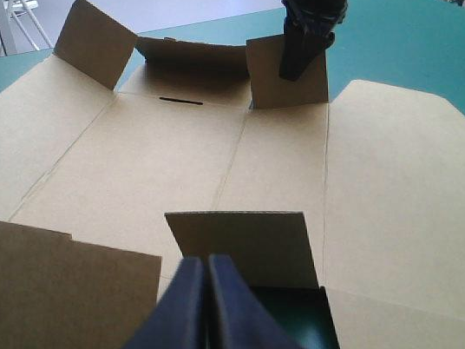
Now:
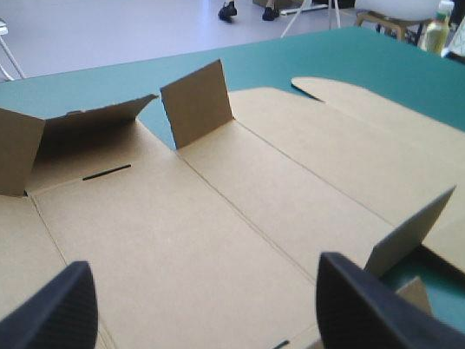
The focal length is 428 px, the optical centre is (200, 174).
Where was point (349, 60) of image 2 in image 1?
[391, 20]
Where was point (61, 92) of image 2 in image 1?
hidden
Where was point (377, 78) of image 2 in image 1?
[422, 38]
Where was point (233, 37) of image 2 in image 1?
[264, 5]
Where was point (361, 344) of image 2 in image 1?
on the gripper
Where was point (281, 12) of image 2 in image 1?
out of view
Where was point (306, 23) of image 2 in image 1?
out of view
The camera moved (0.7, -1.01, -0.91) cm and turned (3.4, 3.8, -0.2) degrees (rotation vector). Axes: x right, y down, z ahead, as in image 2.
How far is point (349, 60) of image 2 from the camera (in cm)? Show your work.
In image 1: (391, 20)
Lens distortion: small
With the camera's turn undone = (391, 20) rotated by (-3.4, -3.8, 0.2) degrees = (355, 52)
Parallax in y = 52 - 60 = -8 px, too small to triangulate
Depth ≈ 83.1 cm
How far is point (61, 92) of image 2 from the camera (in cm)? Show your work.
In image 1: hidden, so can't triangulate
Depth ≈ 68.3 cm
